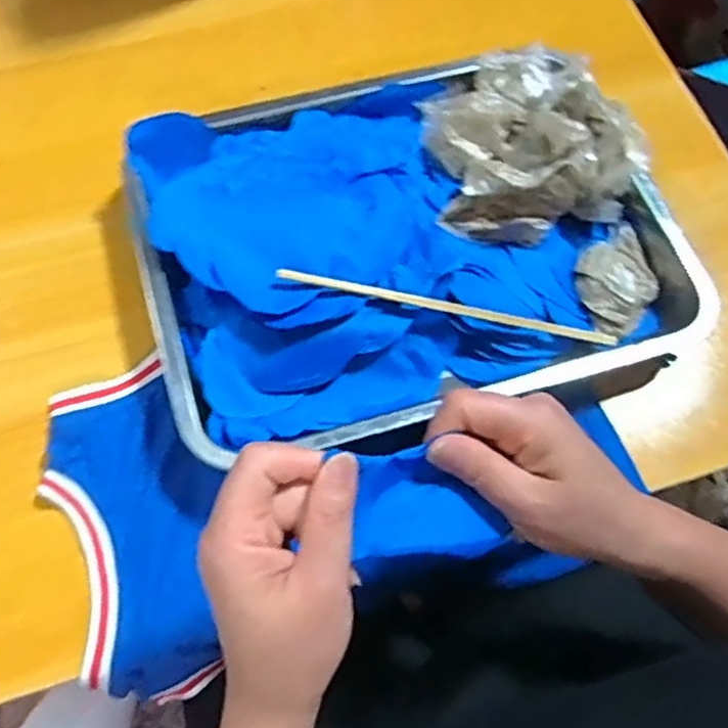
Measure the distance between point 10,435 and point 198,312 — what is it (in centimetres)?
14.7

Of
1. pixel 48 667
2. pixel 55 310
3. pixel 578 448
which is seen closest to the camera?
pixel 578 448

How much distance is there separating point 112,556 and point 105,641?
48 millimetres

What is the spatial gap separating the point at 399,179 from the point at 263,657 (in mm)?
332

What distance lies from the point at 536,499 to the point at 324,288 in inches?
7.45

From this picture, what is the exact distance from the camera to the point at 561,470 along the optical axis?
32.2 centimetres

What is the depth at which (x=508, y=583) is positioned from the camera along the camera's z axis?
498 mm

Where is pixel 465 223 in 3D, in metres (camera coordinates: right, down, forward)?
(0.071, -0.098, 0.492)

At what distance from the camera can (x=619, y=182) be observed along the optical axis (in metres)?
0.52

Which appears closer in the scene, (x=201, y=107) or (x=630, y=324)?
(x=630, y=324)

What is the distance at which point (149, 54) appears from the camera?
0.57m

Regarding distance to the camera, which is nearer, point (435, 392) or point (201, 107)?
point (435, 392)

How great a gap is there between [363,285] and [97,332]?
0.19 meters

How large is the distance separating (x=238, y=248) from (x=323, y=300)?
0.06 metres

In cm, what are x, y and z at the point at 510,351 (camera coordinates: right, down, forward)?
(10.0, -0.9, 48.6)

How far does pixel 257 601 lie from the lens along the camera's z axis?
0.28 m

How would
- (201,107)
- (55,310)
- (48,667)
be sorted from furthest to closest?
(201,107), (55,310), (48,667)

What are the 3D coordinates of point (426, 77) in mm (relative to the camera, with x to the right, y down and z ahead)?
(49, -223, 547)

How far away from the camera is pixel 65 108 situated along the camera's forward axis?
1.822ft

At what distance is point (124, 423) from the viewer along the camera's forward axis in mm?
461

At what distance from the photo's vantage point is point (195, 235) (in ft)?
1.48

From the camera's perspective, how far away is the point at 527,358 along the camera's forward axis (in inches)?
19.25
